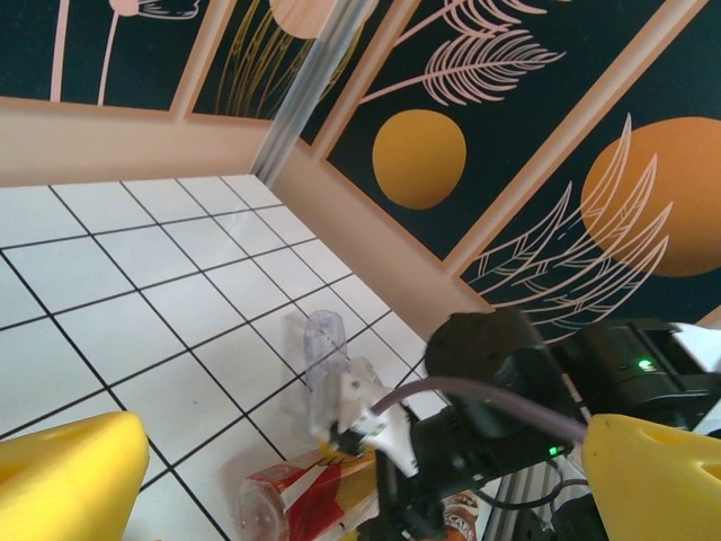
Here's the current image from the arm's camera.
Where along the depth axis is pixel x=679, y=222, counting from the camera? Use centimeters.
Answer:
Somewhere near 64.2 cm.
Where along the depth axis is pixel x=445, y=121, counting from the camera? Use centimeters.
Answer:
Somewhere near 76.4 cm.
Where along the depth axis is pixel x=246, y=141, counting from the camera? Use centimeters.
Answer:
Somewhere near 85.3 cm.
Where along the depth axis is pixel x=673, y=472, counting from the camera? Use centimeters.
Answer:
Somewhere near 6.8 cm.
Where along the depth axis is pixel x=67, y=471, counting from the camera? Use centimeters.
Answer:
Somewhere near 7.0 cm.
